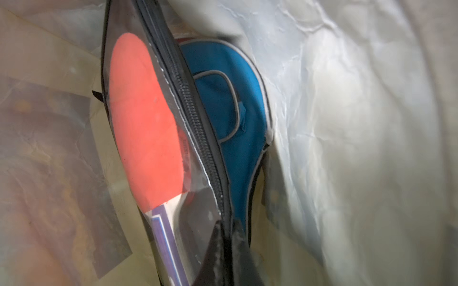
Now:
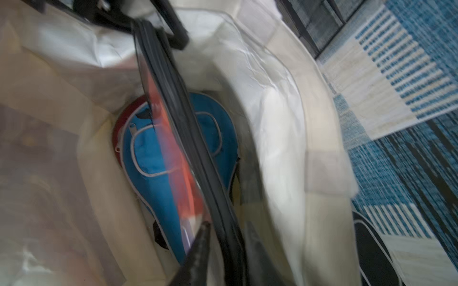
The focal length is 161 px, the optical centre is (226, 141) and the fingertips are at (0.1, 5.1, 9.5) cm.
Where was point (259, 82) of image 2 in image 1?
[297, 21]
